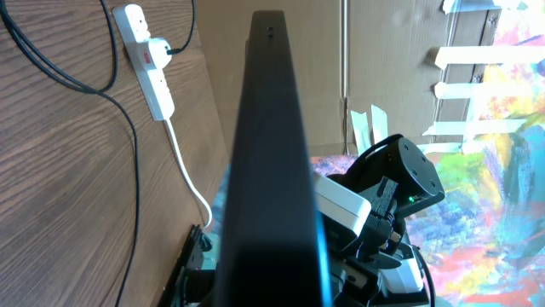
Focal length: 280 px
Operator: What's the camera-distance offset of the spot at 234,122 beyond the spot at 152,159 (inches)? A rough figure will do.
Robot: 18
Operator: Camera distance of the spot at 313,118 (inches)? A rough figure will do.
Robot: 38
Operator: How far into the scene is the spot at 116,192, counting from the camera (inches)? A rough figure will do.
Robot: 17
Operator: Find the depth of the spot at 331,122. Give it in inches. A rough figure will do.
Robot: 38
Operator: How far from the camera would you say the spot at 532,211 is (inches)? A rough figure will do.
Robot: 44
Operator: If I'm looking through this camera, how far away is the spot at 116,203 (inches)? A rough figure will do.
Robot: 17
